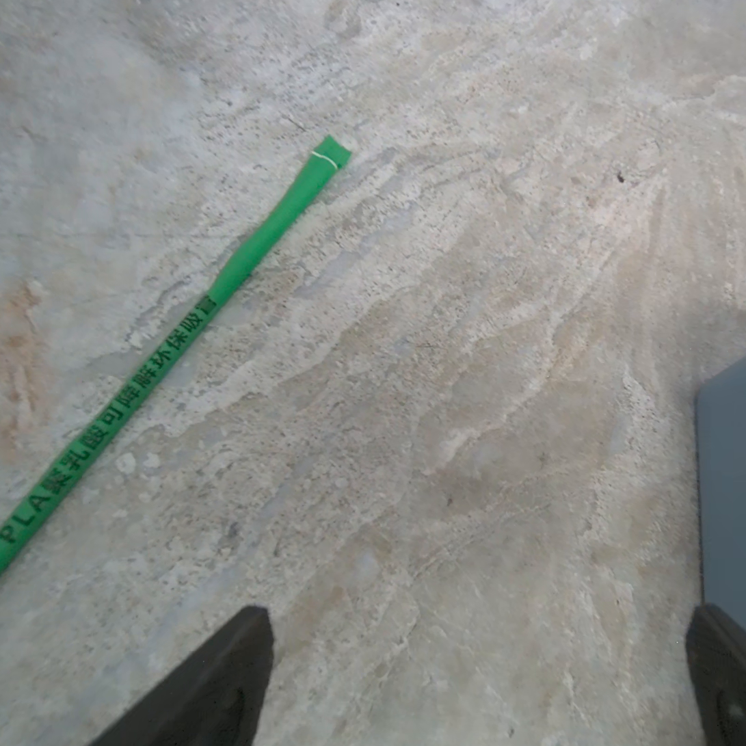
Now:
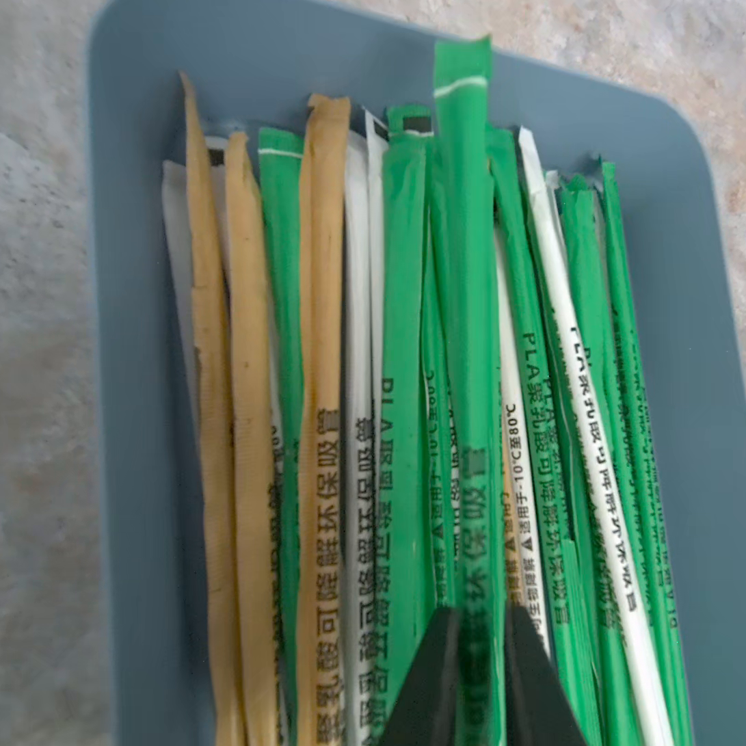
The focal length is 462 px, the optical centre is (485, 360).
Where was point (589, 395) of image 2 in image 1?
out of view
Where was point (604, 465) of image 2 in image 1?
out of view
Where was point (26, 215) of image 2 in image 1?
[645, 424]
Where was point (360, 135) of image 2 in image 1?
out of view
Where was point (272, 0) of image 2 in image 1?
out of view
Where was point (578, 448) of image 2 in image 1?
out of view
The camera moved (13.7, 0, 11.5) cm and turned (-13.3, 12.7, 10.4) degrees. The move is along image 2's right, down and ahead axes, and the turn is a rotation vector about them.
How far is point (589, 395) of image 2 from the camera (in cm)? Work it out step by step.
In image 1: out of view, so can't triangulate
Depth: about 15.6 cm
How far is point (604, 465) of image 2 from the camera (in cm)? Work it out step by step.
In image 1: out of view, so can't triangulate
Depth: about 15.4 cm
